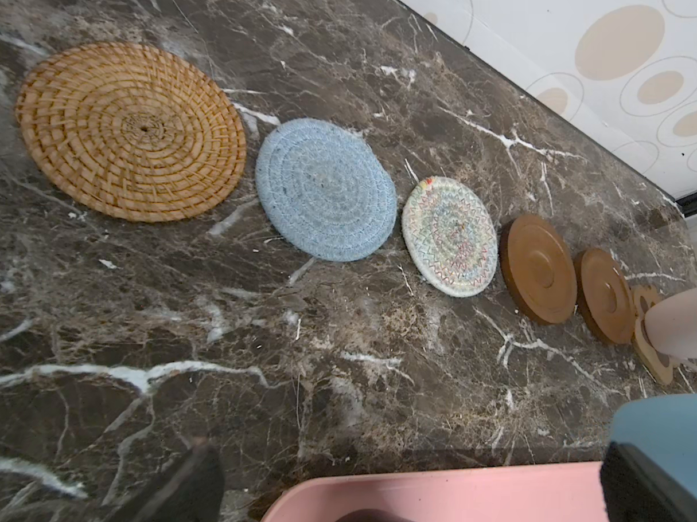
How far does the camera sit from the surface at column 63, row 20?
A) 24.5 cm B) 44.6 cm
A) 24.5 cm
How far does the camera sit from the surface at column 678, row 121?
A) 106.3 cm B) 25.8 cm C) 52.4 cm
C) 52.4 cm
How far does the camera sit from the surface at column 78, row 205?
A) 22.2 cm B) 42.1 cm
A) 22.2 cm
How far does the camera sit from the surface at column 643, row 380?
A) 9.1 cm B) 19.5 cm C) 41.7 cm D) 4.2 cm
C) 41.7 cm
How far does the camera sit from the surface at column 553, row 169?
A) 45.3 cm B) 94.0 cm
A) 45.3 cm
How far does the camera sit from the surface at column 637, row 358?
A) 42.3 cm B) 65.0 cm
A) 42.3 cm
